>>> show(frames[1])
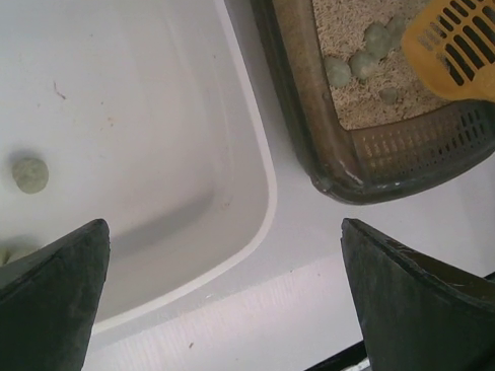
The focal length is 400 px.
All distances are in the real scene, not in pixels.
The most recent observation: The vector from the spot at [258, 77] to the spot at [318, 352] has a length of 30.4 cm.
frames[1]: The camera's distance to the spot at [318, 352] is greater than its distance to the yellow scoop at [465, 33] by 8.1 cm.
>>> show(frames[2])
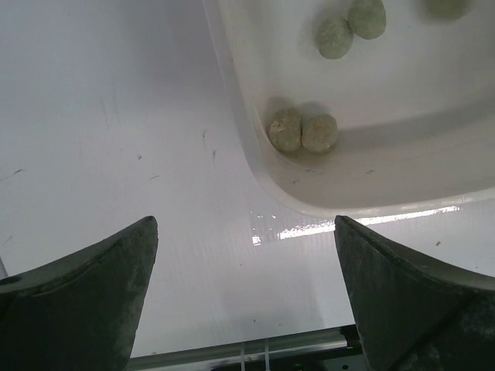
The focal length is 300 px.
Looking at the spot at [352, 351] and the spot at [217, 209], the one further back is the spot at [352, 351].
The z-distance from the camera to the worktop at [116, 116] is 25.6 cm.
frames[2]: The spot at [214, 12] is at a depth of 16.5 cm.
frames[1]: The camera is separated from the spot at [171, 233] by 37.5 cm.
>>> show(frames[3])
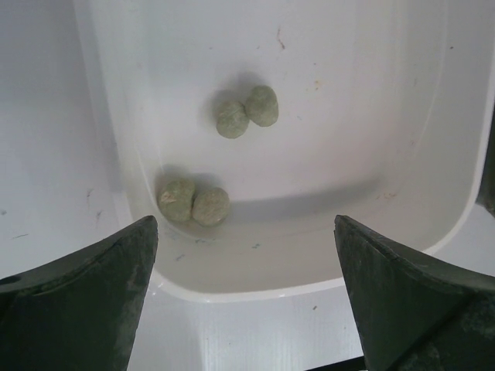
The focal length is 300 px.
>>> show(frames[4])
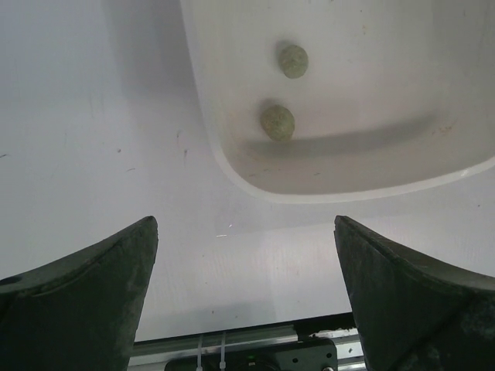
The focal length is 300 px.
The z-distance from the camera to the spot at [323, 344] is 35.1 cm.
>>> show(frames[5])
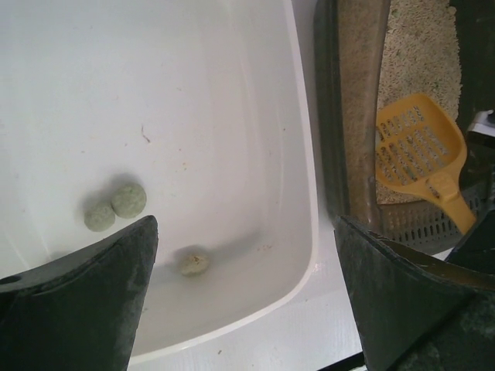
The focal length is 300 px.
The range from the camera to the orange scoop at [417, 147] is 34.3 cm.
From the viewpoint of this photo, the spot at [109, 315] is 9.8 cm away.
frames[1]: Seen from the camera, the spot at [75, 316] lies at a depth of 11.5 cm.
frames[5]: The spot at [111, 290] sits 10.0 cm from the camera.
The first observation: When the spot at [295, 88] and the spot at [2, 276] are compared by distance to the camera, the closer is the spot at [2, 276].
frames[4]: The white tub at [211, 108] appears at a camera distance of 22.5 cm.
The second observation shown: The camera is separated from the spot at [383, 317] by 9.7 cm.
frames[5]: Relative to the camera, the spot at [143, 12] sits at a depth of 28.9 cm.
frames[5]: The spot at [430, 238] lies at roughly 35.9 cm from the camera.
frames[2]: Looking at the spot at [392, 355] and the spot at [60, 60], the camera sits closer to the spot at [392, 355].
